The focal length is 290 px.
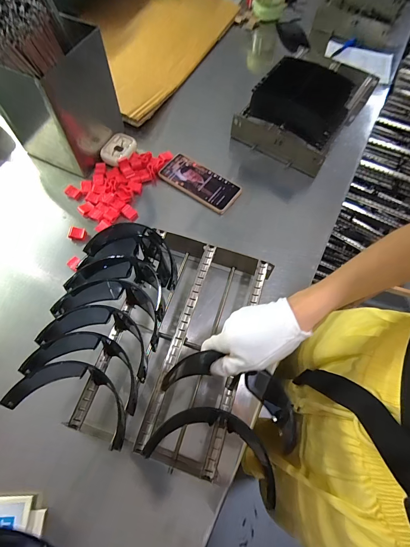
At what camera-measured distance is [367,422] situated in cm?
27.6

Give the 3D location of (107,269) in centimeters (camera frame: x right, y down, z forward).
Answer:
(-14.3, -0.6, 43.2)

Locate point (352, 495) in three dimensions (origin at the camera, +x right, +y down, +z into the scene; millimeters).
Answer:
(146, 219, 291)

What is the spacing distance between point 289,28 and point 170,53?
389 millimetres

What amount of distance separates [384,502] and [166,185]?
1.868ft

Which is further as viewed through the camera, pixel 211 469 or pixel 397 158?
pixel 397 158

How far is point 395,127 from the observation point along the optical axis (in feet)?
2.722

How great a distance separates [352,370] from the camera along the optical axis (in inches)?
13.57

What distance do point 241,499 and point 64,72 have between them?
1408mm

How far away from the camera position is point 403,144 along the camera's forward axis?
2.858 ft

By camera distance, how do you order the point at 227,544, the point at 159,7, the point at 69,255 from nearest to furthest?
the point at 69,255, the point at 159,7, the point at 227,544

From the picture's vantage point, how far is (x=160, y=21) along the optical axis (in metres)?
0.926

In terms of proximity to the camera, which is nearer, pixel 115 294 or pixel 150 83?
pixel 115 294

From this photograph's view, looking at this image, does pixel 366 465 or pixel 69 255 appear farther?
pixel 69 255

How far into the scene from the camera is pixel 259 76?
0.997m

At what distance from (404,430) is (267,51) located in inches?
43.21

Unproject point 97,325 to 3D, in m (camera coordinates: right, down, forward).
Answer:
(-0.151, 0.073, 0.413)

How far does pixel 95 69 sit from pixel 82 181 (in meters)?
0.236

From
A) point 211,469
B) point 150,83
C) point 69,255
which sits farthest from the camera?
point 150,83

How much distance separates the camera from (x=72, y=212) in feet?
1.861

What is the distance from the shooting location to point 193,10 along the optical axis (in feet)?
3.006

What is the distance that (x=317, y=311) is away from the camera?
0.321 metres

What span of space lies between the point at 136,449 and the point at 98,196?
1.447ft
